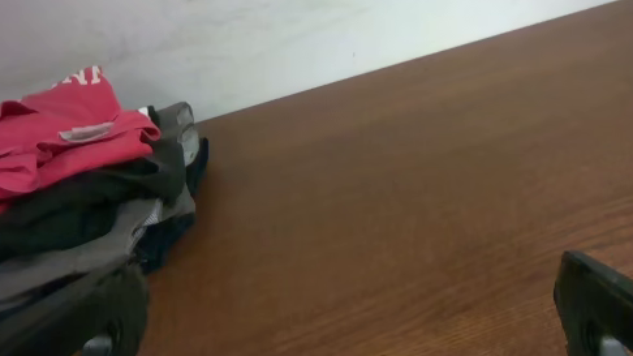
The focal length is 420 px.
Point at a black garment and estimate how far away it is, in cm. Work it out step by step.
Location: (59, 217)
Edges: (48, 188), (71, 246)
Span in the image = sqrt((71 - 48)^2 + (246 - 188)^2) = 62 px
Physical span: about 5.0 cm
Distance from the camera = focal length * physical span / span in the image = 420 * 5.0 / 62 = 33.9 cm
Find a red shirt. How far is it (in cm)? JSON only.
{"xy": [56, 133], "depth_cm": 35.8}
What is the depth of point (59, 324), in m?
0.07
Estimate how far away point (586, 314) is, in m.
0.08
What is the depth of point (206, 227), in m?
0.40
